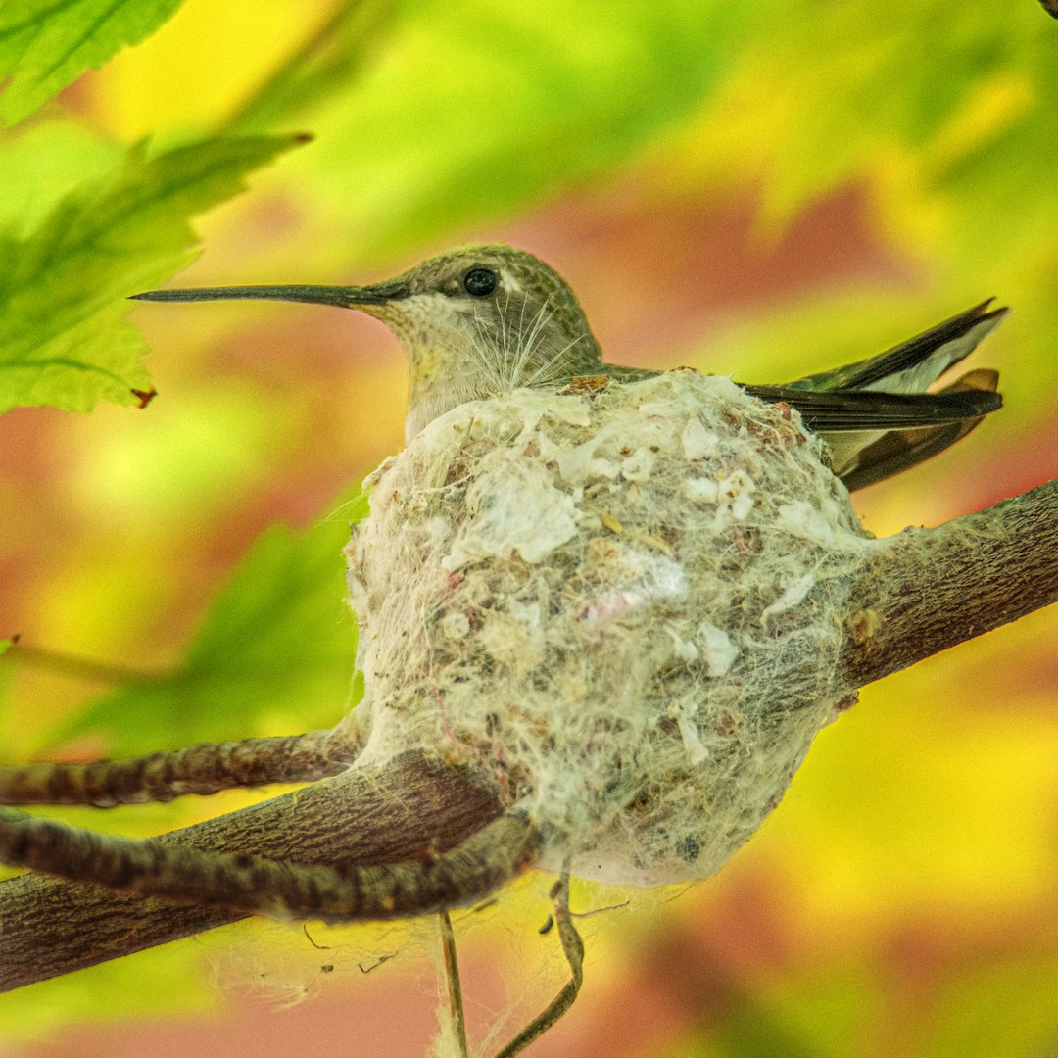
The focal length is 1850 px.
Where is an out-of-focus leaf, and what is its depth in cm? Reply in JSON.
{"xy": [248, 652], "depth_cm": 15.4}
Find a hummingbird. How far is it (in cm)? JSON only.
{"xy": [557, 346], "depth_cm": 16.9}
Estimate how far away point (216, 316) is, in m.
0.186
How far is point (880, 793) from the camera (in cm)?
18.7
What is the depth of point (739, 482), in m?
0.138
